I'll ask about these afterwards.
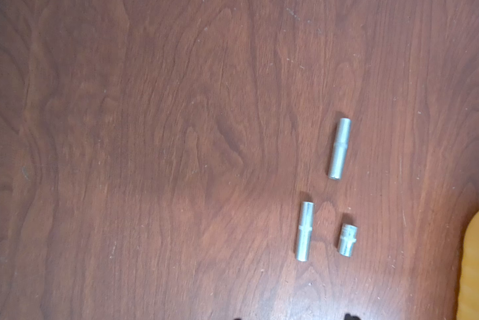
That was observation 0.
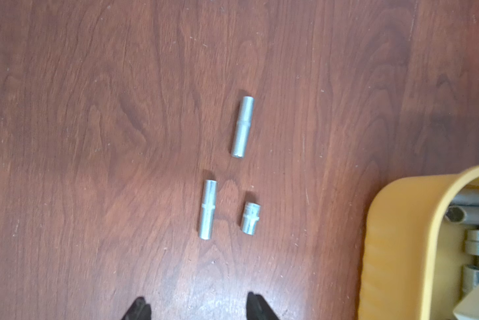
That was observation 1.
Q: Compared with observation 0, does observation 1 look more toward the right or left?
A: right
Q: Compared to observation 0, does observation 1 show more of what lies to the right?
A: yes
